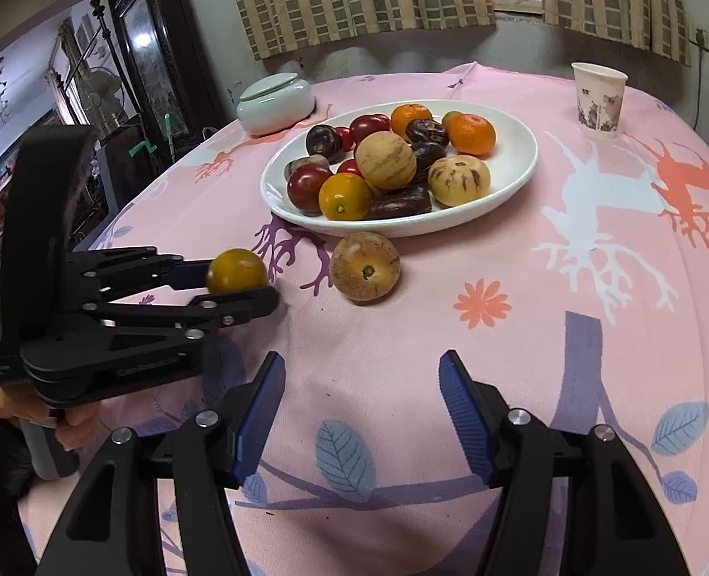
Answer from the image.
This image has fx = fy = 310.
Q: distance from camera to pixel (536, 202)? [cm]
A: roughly 20.7 centimetres
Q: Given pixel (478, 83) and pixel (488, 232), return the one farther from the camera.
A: pixel (478, 83)
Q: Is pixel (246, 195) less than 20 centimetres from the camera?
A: nope
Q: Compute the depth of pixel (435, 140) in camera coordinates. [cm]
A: roughly 25.6 centimetres
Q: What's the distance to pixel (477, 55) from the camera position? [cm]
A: roughly 72.3 centimetres
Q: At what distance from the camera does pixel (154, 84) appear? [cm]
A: roughly 110.5 centimetres
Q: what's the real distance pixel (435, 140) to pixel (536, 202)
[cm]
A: roughly 10.9 centimetres
